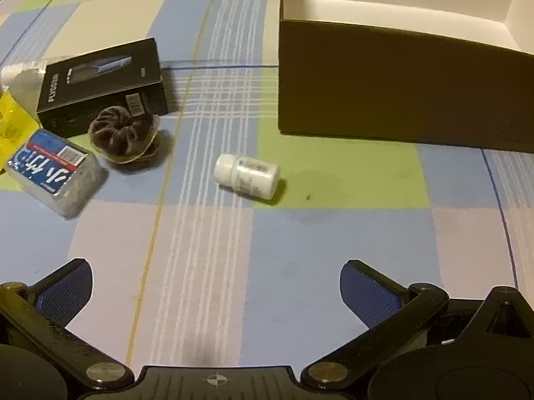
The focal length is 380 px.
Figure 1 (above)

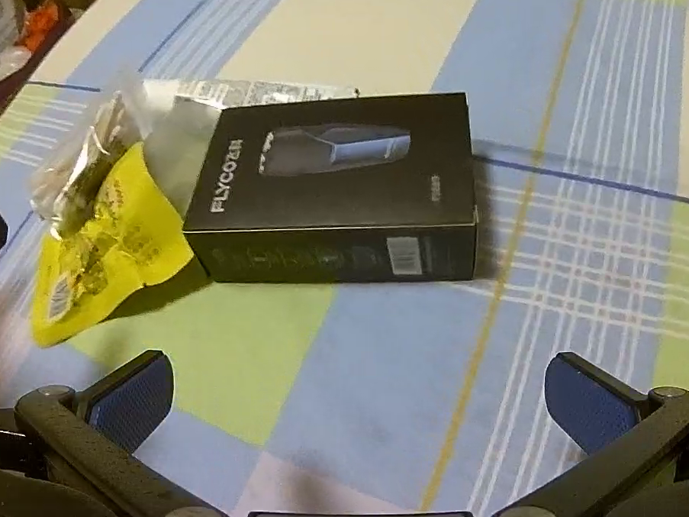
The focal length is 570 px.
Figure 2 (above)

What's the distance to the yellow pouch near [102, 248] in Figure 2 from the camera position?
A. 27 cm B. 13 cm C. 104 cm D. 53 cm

A

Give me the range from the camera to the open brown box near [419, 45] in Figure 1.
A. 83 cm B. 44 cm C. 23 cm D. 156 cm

C

